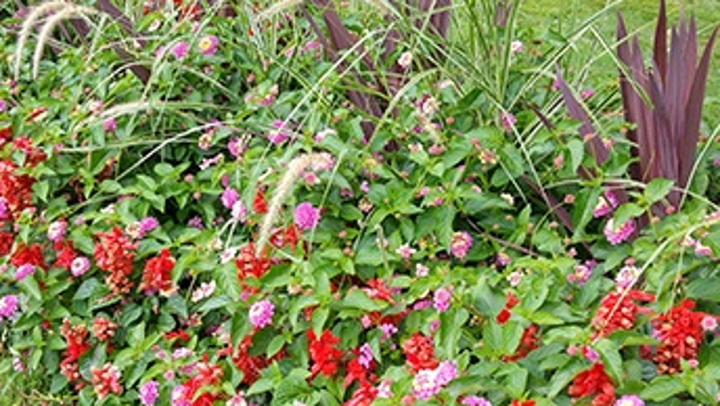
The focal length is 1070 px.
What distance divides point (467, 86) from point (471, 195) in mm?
463

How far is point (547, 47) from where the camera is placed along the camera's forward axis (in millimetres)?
3240

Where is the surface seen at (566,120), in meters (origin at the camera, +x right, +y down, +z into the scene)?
(0.48, -0.19, 2.52)

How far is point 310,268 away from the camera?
87.4 inches

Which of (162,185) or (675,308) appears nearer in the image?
(675,308)

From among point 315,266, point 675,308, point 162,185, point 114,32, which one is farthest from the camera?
point 114,32

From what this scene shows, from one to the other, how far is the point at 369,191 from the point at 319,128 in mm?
301

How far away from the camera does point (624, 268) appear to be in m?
2.07

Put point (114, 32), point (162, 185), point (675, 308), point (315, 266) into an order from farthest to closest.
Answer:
point (114, 32) → point (162, 185) → point (315, 266) → point (675, 308)

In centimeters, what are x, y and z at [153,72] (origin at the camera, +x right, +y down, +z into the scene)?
(-57, -36, 296)

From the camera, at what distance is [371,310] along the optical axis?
2121 millimetres

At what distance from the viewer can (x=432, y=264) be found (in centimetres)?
232

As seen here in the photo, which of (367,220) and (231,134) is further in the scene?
(231,134)

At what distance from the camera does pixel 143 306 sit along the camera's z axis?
2.57m

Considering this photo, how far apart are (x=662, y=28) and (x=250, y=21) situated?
4.21 ft

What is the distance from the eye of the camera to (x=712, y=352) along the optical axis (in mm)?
1940

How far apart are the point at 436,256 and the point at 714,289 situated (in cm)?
62

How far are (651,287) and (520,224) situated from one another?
0.40 m

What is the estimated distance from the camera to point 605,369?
1784 mm

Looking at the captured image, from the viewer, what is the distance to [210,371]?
2.24 meters

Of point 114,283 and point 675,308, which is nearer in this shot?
point 675,308

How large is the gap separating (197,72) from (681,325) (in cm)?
155

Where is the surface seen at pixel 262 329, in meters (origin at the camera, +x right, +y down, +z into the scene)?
(-0.21, 0.27, 2.29)
